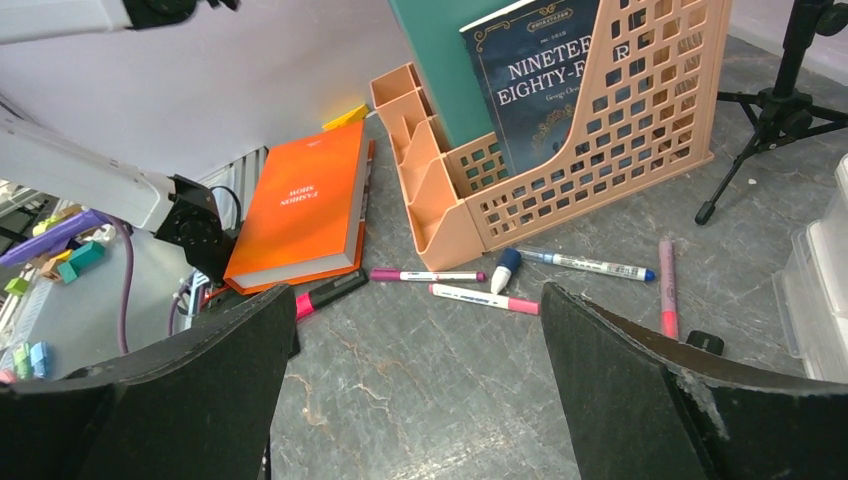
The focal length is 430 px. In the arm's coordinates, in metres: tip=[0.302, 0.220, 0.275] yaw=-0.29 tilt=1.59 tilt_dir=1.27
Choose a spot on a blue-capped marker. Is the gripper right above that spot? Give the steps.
Blue-capped marker: pixel (510, 257)
Where the gripper would land: (532, 467)
Gap right in the picture ≈ 0.011 m, after correcting for the viewing angle (in raw pixels, the point is left of the landing spot)
Gap up in the picture ≈ 0.197 m
Picture right, in the arm's axes = (cos(yaw), sin(yaw)) = (cos(-0.29), sin(-0.29)) = (0.958, -0.286)
Picture up, in the arm's axes = (-sin(yaw), cos(yaw)) = (0.286, 0.958)
Move = gap right × picture right + gap up × picture up = 0.011 × (0.958, -0.286) + 0.197 × (0.286, 0.958) = (0.067, 0.186) m
Goal = tip + move = (0.302, 0.220) + (0.067, 0.186) = (0.369, 0.406) m
Length of the move = √(0.067² + 0.186²) = 0.198 m
Lined up (within 0.02 m)? 0.198 ≥ 0.02, so no
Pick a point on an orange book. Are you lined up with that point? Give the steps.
Orange book: pixel (298, 244)
Where the gripper would land: (532, 467)
Gap right in the picture ≈ -0.244 m
Gap up in the picture ≈ 0.266 m
Picture right, in the arm's axes = (cos(yaw), sin(yaw)) = (cos(-0.29), sin(-0.29)) = (0.958, -0.286)
Picture up, in the arm's axes = (-sin(yaw), cos(yaw)) = (0.286, 0.958)
Move = gap right × picture right + gap up × picture up = -0.244 × (0.958, -0.286) + 0.266 × (0.286, 0.958) = (-0.158, 0.325) m
Goal = tip + move = (0.302, 0.220) + (-0.158, 0.325) = (0.144, 0.545) m
Length of the move = √((-0.158)² + 0.325²) = 0.361 m
Lined up (within 0.02 m)? 0.361 ≥ 0.02, so no
